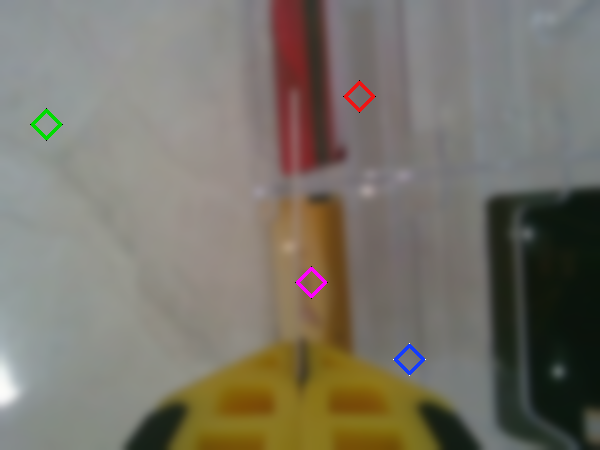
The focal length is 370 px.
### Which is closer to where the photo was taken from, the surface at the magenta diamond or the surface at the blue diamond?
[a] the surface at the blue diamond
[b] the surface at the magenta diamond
b

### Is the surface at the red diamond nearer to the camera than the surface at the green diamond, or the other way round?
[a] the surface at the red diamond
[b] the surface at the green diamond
b

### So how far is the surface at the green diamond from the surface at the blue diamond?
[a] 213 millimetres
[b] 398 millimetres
a

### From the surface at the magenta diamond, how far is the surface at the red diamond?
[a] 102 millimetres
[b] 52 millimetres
a

